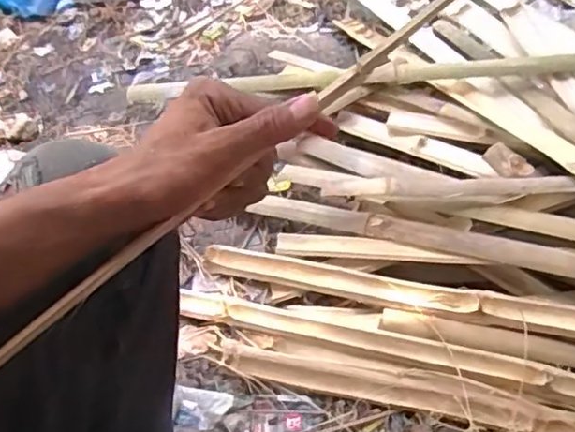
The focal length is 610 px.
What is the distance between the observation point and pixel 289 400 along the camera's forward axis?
0.779 metres

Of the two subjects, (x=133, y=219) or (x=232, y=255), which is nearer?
(x=133, y=219)

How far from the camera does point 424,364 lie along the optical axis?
2.474 feet

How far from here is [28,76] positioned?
119.5 cm

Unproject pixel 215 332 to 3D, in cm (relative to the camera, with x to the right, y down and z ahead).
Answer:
(-10.2, 16.7, 85.6)

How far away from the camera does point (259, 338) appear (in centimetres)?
82.4

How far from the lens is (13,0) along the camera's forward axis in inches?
50.83

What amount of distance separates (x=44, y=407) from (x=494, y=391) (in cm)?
52.5

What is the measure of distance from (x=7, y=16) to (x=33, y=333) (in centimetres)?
105.7

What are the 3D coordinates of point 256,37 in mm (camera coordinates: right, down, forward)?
(-61, -342, 1246)

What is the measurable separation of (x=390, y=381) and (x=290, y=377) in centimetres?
13.0

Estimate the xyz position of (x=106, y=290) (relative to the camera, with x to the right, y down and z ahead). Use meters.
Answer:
(-0.131, 0.056, 0.441)

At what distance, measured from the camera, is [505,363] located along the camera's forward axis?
0.725 metres

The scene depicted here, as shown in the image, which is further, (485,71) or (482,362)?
(485,71)

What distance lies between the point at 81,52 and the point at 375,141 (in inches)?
24.73

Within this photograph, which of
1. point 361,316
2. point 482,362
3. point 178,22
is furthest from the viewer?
point 178,22

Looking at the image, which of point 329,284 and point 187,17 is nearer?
point 329,284

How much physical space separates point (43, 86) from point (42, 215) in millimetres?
900

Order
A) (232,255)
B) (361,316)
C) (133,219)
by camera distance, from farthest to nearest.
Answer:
1. (232,255)
2. (361,316)
3. (133,219)

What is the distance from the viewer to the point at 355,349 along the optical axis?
785mm

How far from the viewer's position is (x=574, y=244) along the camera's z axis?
0.771 metres

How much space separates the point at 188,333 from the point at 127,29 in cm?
70.4

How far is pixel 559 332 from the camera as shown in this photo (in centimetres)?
72.8
